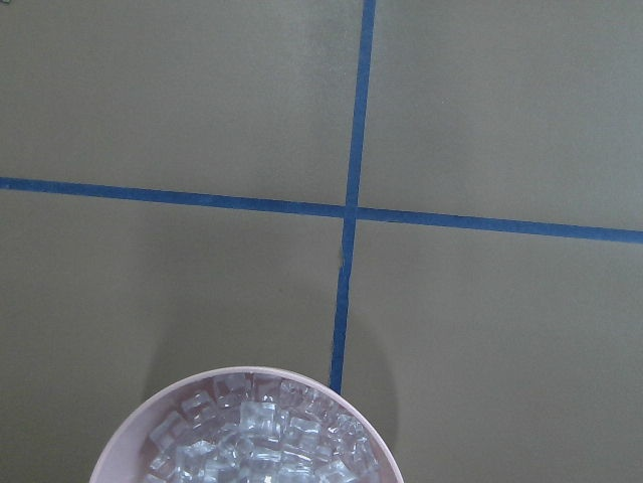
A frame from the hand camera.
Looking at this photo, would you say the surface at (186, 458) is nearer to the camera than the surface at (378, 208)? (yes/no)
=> Yes
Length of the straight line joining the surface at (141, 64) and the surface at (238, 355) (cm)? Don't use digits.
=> Twenty-six centimetres
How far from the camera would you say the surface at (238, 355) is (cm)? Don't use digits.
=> Thirty-eight centimetres
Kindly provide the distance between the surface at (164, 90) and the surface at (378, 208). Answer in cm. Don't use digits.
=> Twenty-one centimetres
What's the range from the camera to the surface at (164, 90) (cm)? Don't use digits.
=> Thirty-nine centimetres
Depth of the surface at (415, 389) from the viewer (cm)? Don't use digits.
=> Thirty-eight centimetres
